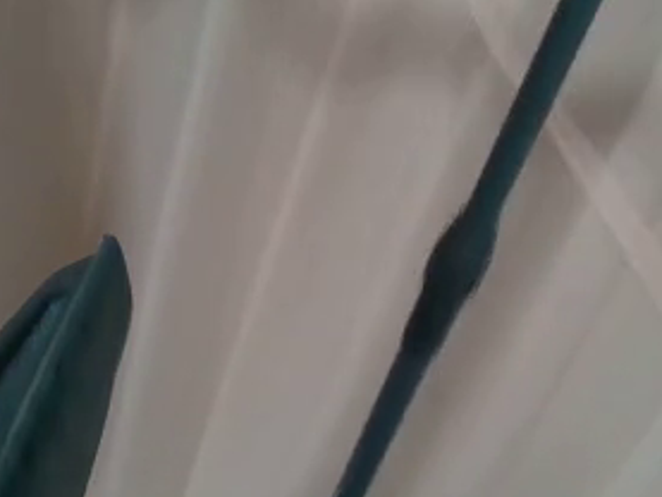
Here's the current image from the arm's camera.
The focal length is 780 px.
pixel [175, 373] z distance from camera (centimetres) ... 82.6
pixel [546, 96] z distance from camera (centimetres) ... 63.5
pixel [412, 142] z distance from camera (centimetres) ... 67.4
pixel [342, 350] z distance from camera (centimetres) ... 80.6
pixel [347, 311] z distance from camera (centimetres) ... 77.6
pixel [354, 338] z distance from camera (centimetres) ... 79.7
